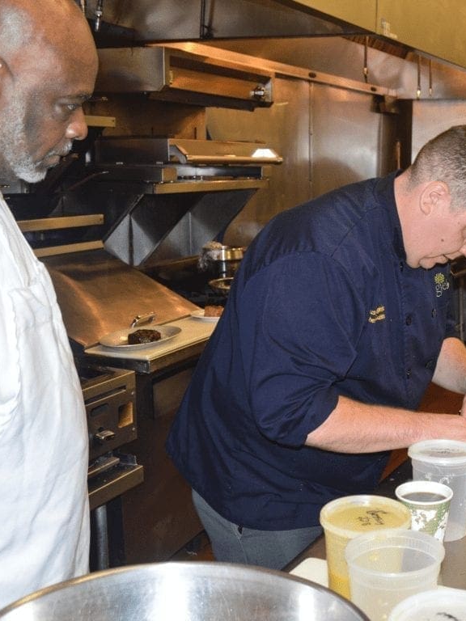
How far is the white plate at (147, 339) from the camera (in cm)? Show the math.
Edges: (99, 345), (181, 330)
Actual span ≈ 33.3 cm
Span in pixels = √((181 - 99)² + (345 - 330)²) = 83 px
Focal length ≈ 840 px
Depth = focal length · actual span / span in pixels = 840 · 33.3 / 83 = 337.0 cm
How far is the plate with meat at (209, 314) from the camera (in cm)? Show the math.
Edges: (190, 314), (222, 314)
Actual span ≈ 14.4 cm
Span in pixels = 222 - 190 = 32 px
Depth = focal length · actual span / span in pixels = 840 · 14.4 / 32 = 378.0 cm
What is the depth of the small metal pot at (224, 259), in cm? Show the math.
Edges: (198, 259), (242, 259)
Actual span ≈ 24.0 cm
Span in pixels = 242 - 198 = 44 px
Depth = focal length · actual span / span in pixels = 840 · 24.0 / 44 = 458.2 cm
